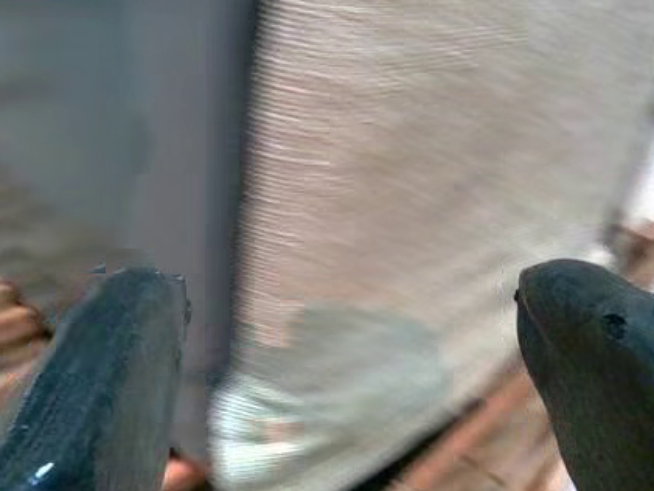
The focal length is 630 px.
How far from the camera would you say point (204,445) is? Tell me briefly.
The camera is 255 millimeters from point (204,445).
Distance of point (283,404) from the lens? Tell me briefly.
Point (283,404) sits about 221 millimeters away.
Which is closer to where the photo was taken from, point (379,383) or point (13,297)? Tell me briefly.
Point (379,383).
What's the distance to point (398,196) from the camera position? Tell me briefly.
Looks like 195 millimeters.
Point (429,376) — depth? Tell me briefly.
239 millimeters, roughly.
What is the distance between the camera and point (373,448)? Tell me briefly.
Point (373,448) sits about 235 millimeters away.
